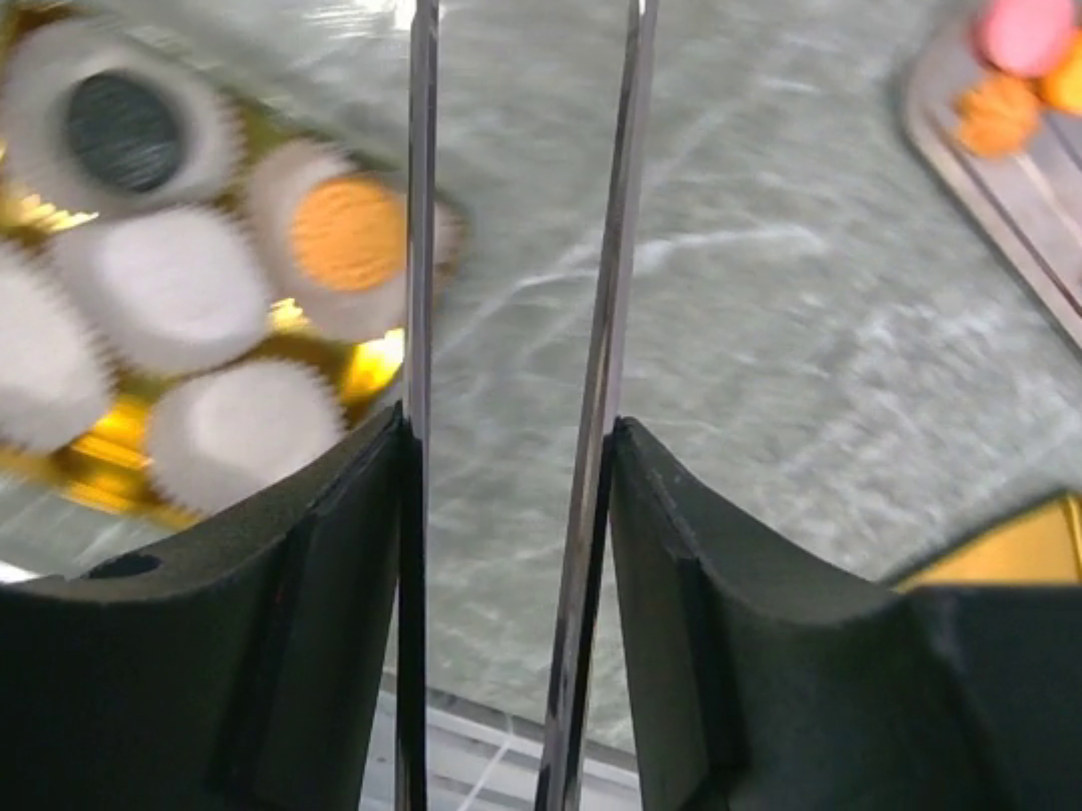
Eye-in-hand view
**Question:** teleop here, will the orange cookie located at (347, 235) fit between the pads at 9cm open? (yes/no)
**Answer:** yes

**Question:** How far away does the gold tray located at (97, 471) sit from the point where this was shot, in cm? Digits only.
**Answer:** 32.1

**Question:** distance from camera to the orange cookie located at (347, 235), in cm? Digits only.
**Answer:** 32.6

